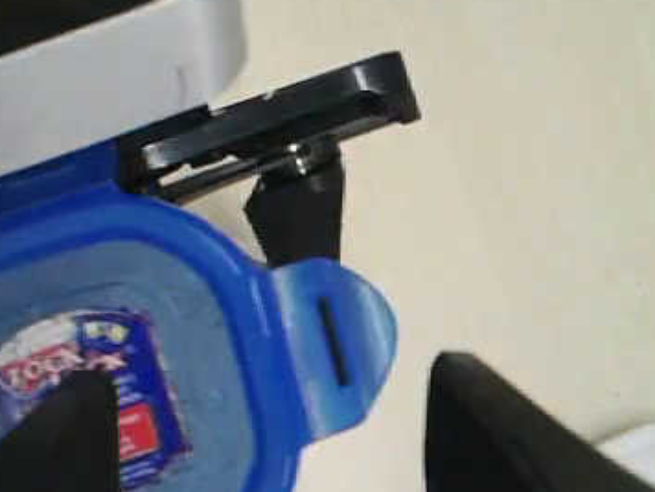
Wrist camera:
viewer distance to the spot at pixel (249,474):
16.0 cm.
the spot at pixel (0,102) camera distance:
15.0 cm.
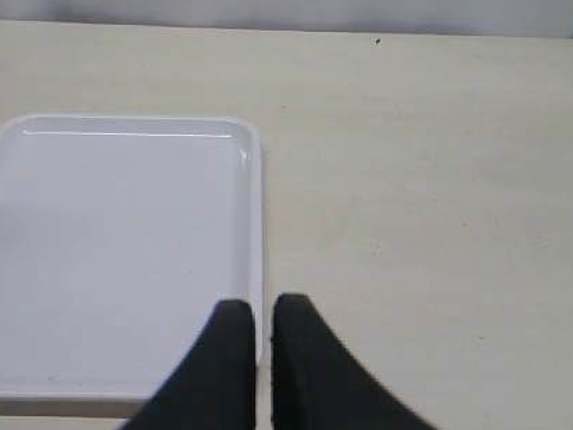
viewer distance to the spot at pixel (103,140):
51.8 cm.
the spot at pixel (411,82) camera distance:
64.0 cm.
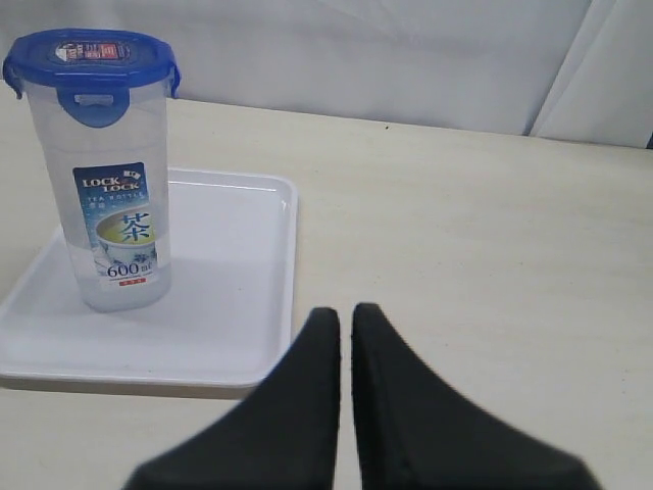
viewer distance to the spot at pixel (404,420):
6.8 cm.
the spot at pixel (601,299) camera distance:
45.6 cm.
